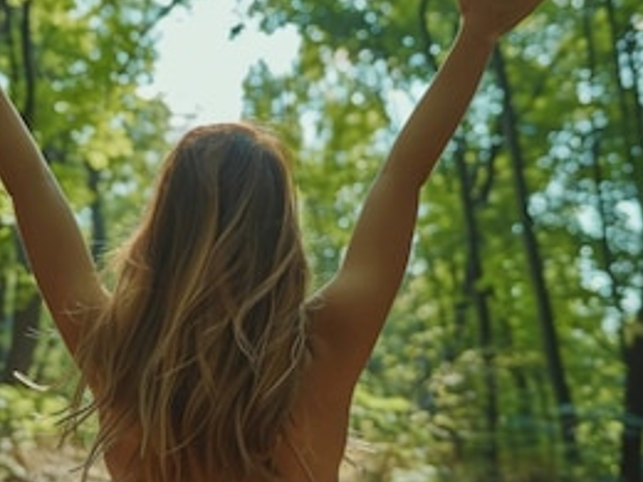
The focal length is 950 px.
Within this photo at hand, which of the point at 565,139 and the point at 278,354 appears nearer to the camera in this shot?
the point at 278,354

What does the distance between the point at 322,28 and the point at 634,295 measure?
18.7ft

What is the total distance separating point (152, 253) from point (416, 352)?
18534 mm

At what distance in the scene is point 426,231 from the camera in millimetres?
18651

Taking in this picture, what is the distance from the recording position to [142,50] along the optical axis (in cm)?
1211

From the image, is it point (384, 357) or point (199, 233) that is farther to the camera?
point (384, 357)

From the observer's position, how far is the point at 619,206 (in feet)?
45.6

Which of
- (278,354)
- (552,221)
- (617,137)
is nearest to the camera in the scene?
(278,354)

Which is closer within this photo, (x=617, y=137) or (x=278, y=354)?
(x=278, y=354)

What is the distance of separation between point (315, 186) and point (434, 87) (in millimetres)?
15710

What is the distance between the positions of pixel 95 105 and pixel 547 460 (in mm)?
6511

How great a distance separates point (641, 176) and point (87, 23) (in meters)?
7.53

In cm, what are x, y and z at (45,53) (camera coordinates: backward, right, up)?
(-1340, -401, 274)

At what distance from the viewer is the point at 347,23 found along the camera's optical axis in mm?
13686

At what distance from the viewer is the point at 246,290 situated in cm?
158

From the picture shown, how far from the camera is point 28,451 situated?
10738 mm

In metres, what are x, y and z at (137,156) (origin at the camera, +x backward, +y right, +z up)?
(-19.59, -3.87, 1.76)

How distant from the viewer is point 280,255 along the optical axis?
1623 millimetres

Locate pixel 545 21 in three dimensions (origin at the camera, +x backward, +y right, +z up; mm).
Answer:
(-14470, 3301, 3285)

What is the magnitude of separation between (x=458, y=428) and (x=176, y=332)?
922cm

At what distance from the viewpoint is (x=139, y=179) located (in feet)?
71.1

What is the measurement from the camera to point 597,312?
54.2 feet

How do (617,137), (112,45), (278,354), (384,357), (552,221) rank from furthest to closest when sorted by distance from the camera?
(384,357) > (552,221) > (617,137) > (112,45) > (278,354)
